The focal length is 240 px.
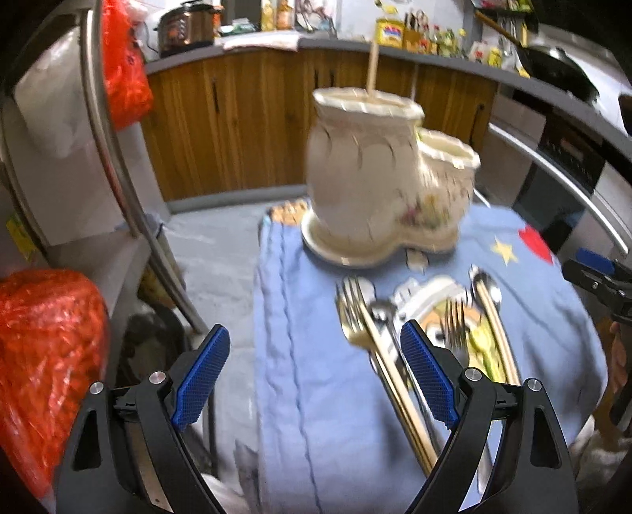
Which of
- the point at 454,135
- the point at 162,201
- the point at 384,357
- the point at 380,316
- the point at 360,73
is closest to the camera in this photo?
the point at 384,357

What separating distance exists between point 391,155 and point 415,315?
13.8cm

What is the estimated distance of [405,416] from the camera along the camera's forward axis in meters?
0.14

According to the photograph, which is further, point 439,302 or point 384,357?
point 439,302

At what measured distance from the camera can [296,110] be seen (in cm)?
86.1

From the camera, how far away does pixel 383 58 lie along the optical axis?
2.338 ft

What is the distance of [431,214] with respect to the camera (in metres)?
0.20

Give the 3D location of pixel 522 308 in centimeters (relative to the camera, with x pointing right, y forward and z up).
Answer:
(24.0, 20.4, -5.5)

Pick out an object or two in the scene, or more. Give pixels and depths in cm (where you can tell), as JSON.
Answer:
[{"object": "wooden chopstick", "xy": [372, 65]}, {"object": "cream two-cup ceramic utensil holder", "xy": [379, 178], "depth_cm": 15.9}, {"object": "fridge", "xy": [59, 150]}, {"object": "blue cloth", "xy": [316, 356], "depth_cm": 17.5}]

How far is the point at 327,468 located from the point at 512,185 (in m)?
0.72

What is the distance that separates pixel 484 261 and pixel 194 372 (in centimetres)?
31.6

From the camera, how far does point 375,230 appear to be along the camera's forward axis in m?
0.20

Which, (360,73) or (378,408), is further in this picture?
(360,73)

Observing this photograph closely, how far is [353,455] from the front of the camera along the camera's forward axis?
0.12m

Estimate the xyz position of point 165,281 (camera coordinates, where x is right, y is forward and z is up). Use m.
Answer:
(-0.307, 0.424, -0.040)

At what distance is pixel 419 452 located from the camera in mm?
120

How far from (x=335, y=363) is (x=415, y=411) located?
73mm

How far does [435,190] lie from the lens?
0.615 feet
